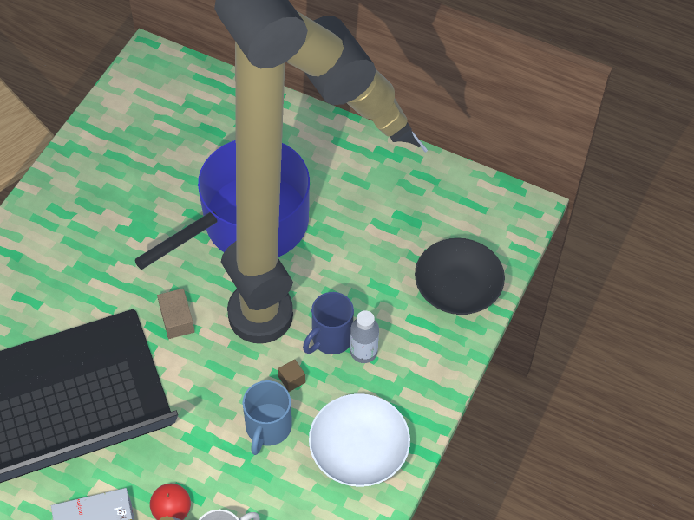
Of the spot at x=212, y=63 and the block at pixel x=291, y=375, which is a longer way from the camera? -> the spot at x=212, y=63
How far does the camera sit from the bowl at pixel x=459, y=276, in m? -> about 2.39 meters
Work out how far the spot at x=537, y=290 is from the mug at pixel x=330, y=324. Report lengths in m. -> about 0.63 meters
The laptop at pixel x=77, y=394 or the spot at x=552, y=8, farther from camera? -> the spot at x=552, y=8
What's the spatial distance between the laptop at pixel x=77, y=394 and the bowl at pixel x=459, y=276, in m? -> about 0.71 meters
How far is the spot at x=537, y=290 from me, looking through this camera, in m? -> about 2.78 meters
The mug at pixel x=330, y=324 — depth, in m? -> about 2.33 meters
